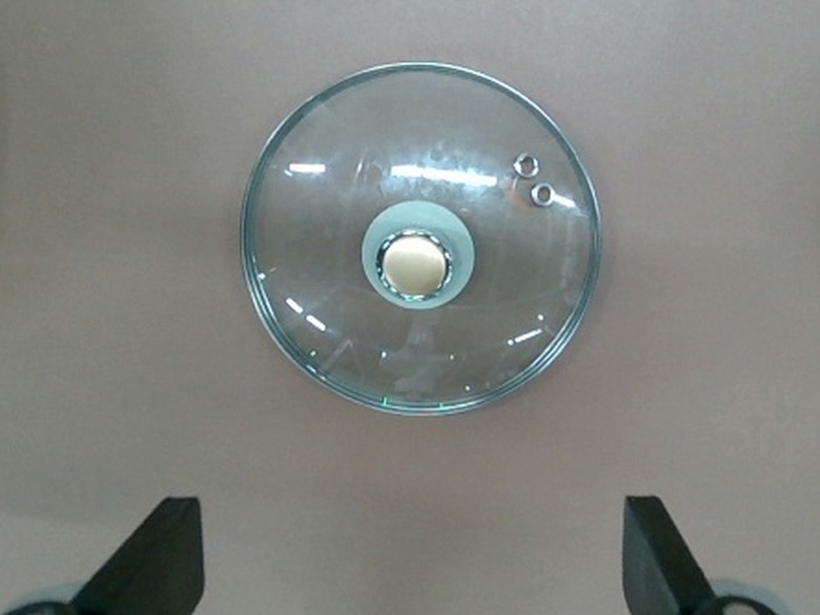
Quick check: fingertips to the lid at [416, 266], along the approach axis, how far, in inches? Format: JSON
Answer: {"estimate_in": 10.3}
